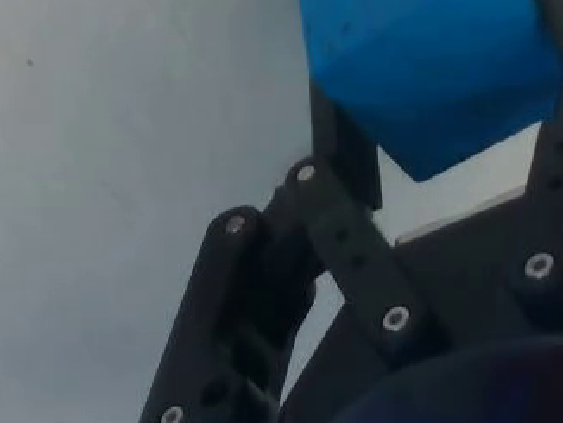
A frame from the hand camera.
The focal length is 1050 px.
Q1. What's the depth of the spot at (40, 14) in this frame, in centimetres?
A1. ~35.2 cm

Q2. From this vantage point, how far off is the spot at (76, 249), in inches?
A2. ~16.9 in

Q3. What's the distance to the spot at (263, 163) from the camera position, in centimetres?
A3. ~40.0 cm

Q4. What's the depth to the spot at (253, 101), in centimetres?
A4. ~37.9 cm

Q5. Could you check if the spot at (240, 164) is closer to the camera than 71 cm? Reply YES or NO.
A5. YES

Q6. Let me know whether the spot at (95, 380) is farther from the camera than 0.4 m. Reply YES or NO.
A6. YES

